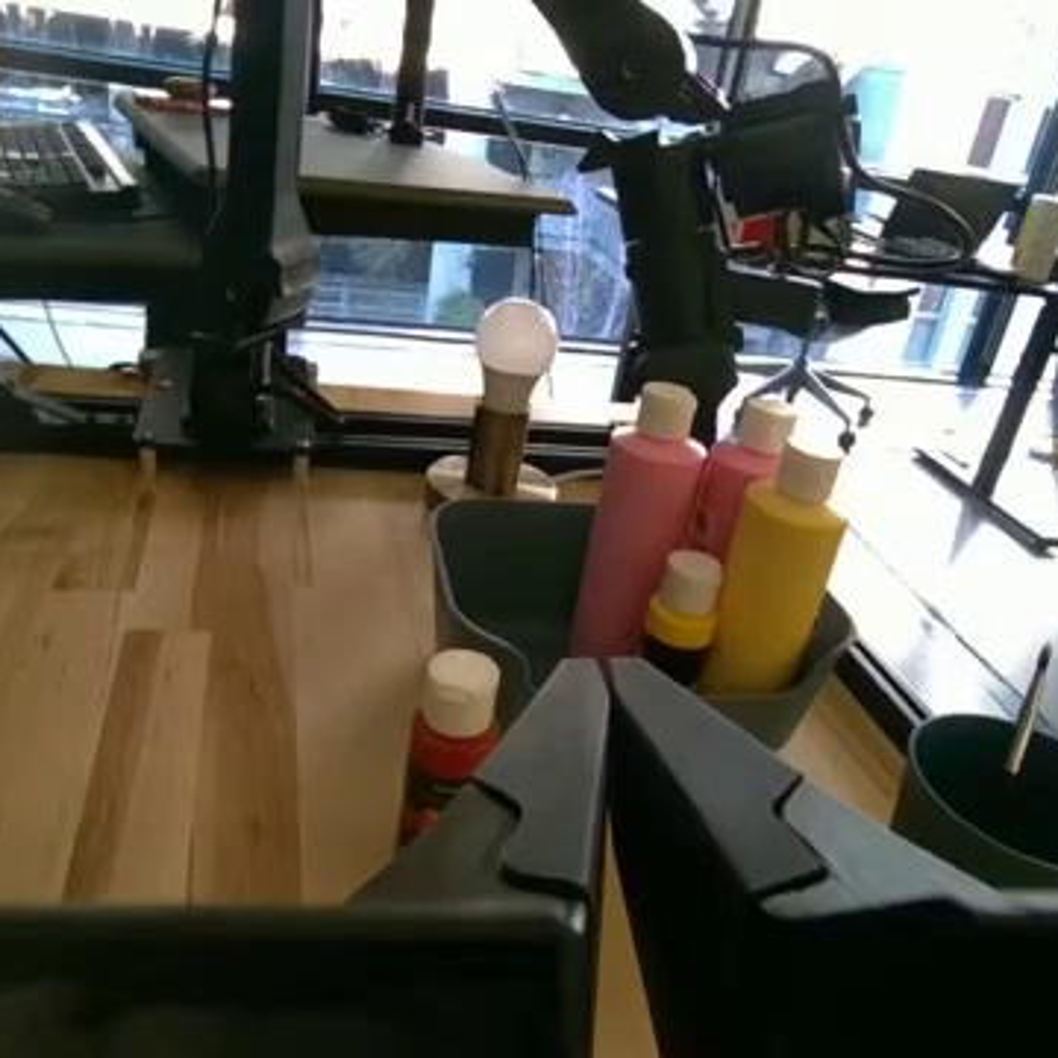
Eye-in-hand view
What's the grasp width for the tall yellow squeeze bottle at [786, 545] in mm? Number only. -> 45
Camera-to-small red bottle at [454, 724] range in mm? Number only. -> 351
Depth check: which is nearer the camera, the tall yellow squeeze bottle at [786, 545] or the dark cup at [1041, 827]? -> dark cup
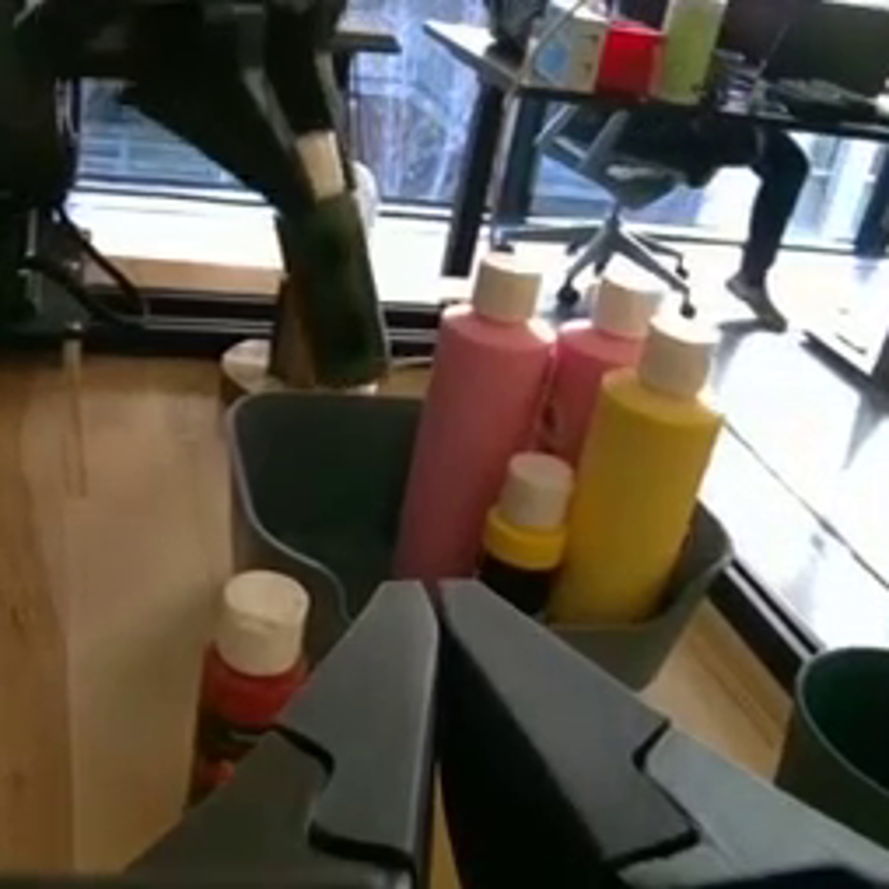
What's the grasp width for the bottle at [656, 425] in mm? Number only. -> 46
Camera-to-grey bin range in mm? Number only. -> 545
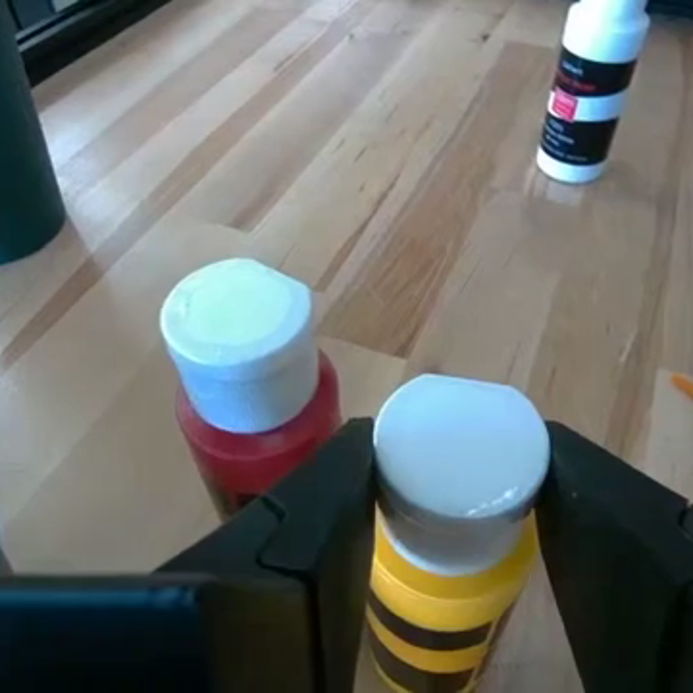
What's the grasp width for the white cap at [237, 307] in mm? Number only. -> 24
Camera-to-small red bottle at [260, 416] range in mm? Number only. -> 116
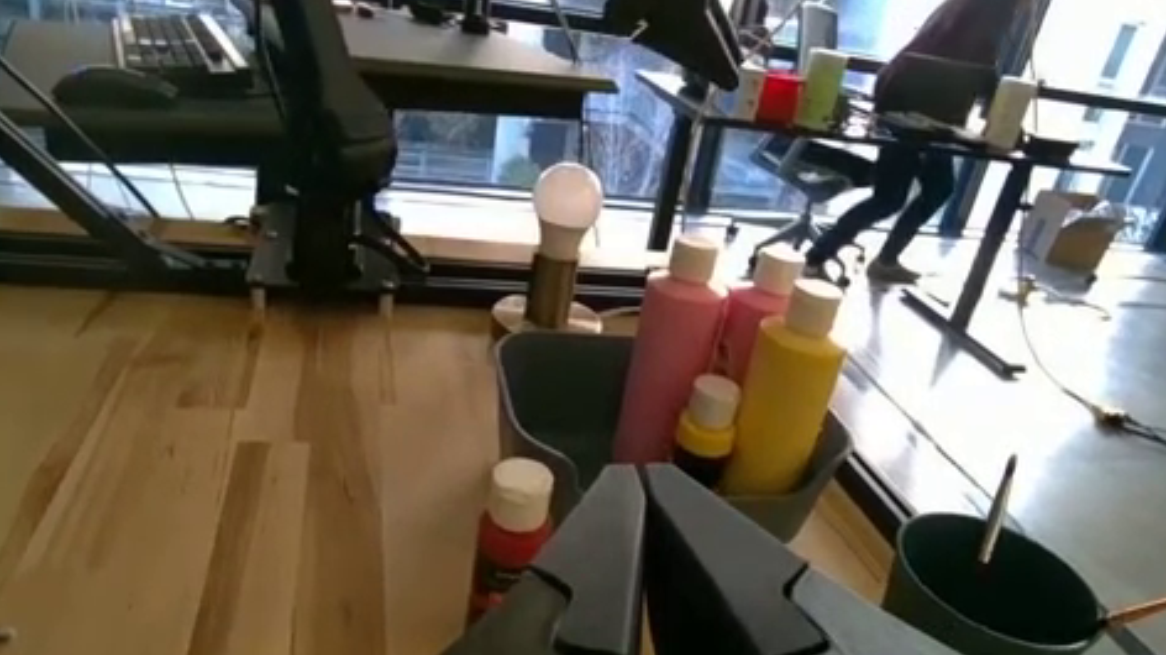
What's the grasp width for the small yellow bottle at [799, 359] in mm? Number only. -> 47
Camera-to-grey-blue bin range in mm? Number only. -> 543
